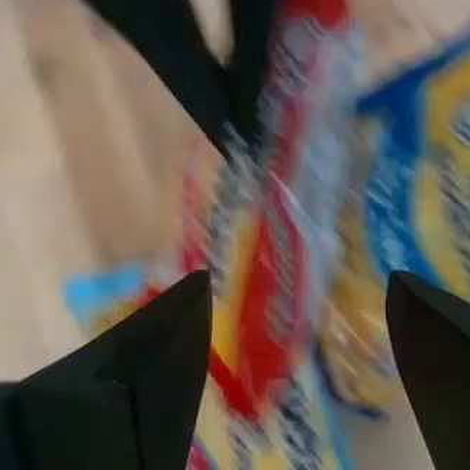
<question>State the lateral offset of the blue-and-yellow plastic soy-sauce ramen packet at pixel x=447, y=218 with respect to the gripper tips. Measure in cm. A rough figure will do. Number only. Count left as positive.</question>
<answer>-6</answer>
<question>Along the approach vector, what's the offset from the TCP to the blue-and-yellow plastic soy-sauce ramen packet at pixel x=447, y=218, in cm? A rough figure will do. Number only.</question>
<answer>7</answer>
